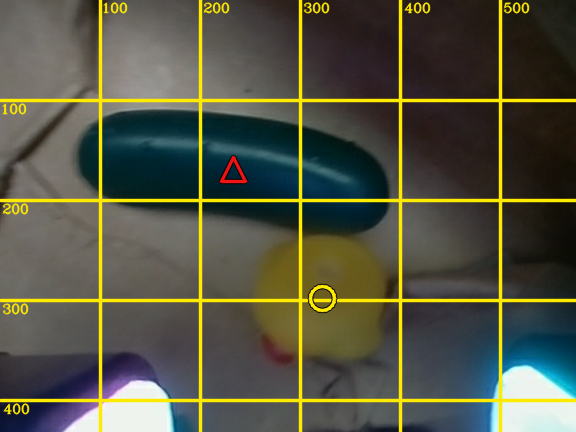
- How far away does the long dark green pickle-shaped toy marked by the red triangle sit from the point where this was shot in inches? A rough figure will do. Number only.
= 4
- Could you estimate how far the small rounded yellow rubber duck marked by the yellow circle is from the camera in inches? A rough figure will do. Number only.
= 4
